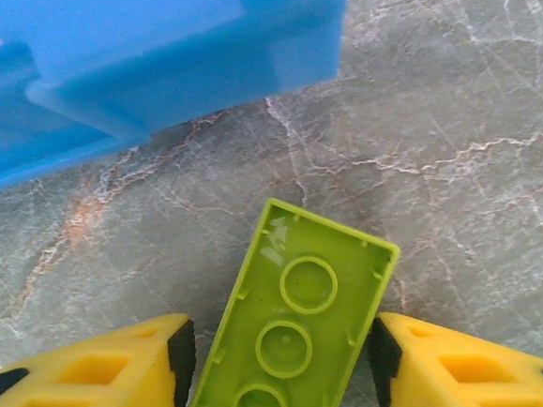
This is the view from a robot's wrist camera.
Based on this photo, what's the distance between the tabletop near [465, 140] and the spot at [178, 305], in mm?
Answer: 87 mm.
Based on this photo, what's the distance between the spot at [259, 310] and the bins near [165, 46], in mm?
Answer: 65 mm.
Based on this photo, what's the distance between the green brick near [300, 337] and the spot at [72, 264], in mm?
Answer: 68 mm.
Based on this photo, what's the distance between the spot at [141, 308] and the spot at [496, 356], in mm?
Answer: 86 mm.
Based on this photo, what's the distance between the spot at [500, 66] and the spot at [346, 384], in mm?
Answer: 86 mm.
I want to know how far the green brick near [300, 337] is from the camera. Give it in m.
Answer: 0.088 m.
